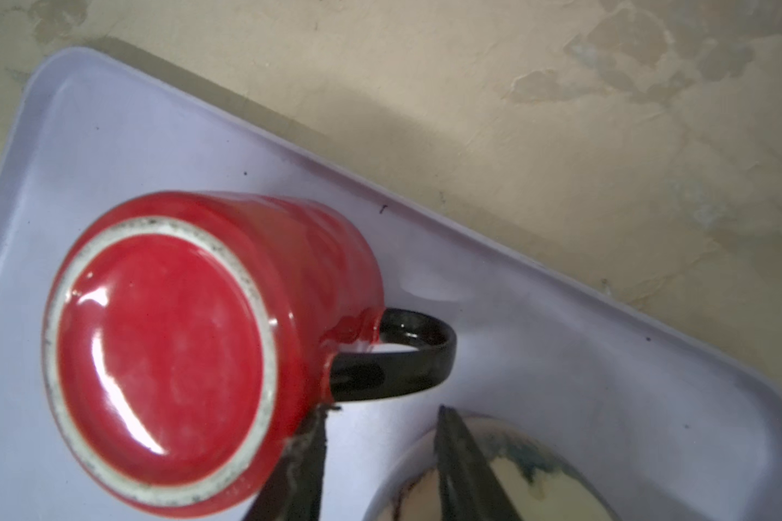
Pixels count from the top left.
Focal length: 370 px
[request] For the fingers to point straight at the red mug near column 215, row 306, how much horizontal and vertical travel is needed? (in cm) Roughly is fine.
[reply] 4 cm left, 3 cm up.
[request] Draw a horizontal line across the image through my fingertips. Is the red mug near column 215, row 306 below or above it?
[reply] Above.
